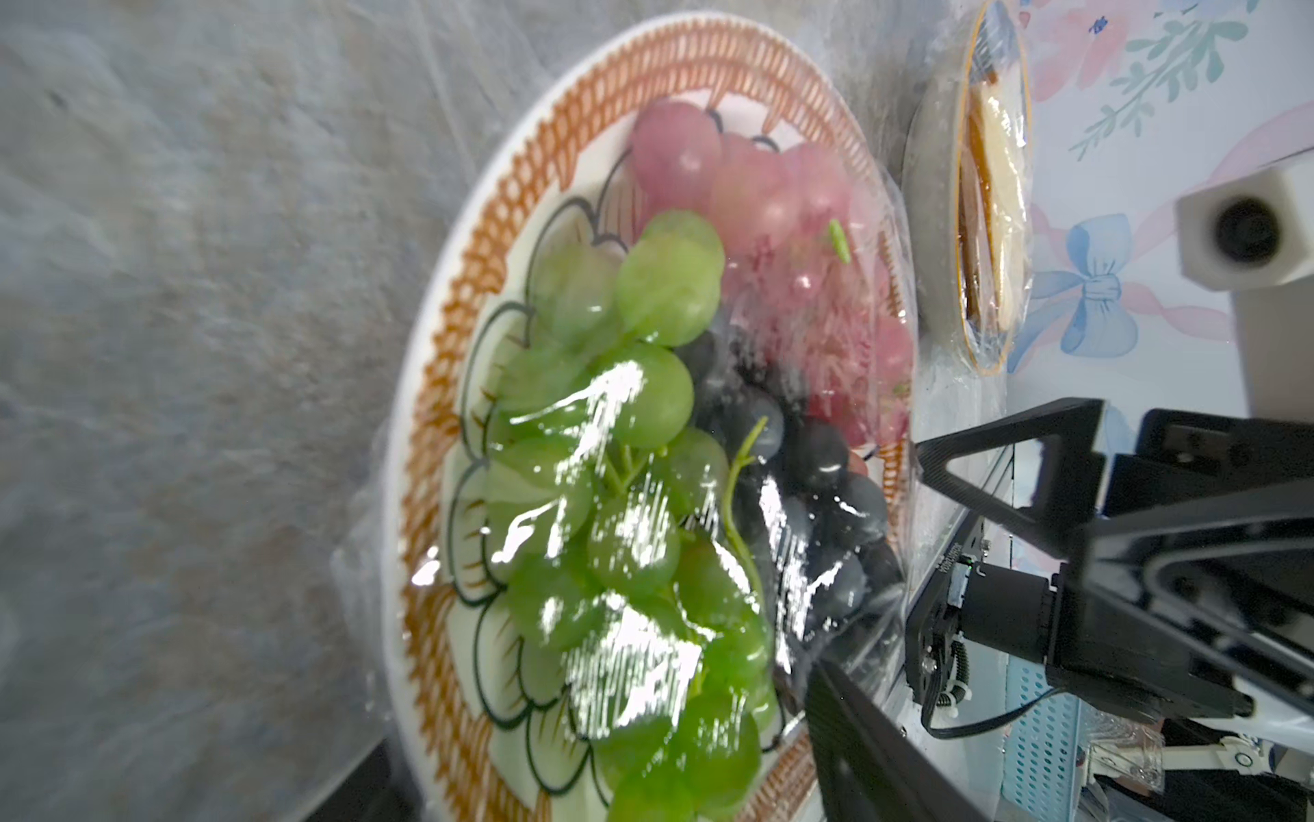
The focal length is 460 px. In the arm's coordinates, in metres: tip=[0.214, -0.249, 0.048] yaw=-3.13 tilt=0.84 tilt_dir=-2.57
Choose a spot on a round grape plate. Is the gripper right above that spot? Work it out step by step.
Round grape plate: pixel (454, 669)
Spot straight below the gripper: (558, 618)
Offset right in the picture ≈ -0.041 m
Offset up in the picture ≈ 0.019 m, ignoring height (the point only appears below the landing spot because of the viewpoint)
Picture right, in the arm's axes = (cos(yaw), sin(yaw)) = (cos(-3.13), sin(-3.13)) = (-1.000, -0.012)
Picture up, in the arm's axes = (-sin(yaw), cos(yaw)) = (0.012, -1.000)
Move = offset right · picture right + offset up · picture up = -0.041 · (-1.000, -0.012) + 0.019 · (0.012, -1.000) = (0.041, -0.019) m
Goal = tip + move = (0.214, -0.249) + (0.041, -0.019) = (0.255, -0.268) m
Distance to move = √(0.041² + (-0.019)²) = 0.045 m
Lined up (within 0.02 m)? 0.045 ≥ 0.02, so no
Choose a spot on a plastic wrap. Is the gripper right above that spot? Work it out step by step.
Plastic wrap: pixel (969, 164)
Spot straight below the gripper: (558, 618)
Offset right in the picture ≈ 0.218 m
Offset up in the picture ≈ 0.159 m
Picture right, in the arm's axes = (cos(yaw), sin(yaw)) = (cos(-3.13), sin(-3.13)) = (-1.000, -0.012)
Picture up, in the arm's axes = (-sin(yaw), cos(yaw)) = (0.012, -1.000)
Move = offset right · picture right + offset up · picture up = 0.218 · (-1.000, -0.012) + 0.159 · (0.012, -1.000) = (-0.216, -0.162) m
Goal = tip + move = (0.214, -0.249) + (-0.216, -0.162) = (-0.002, -0.411) m
Distance to move = √((-0.216)² + (-0.162)²) = 0.270 m
Lined up (within 0.02 m)? 0.270 ≥ 0.02, so no
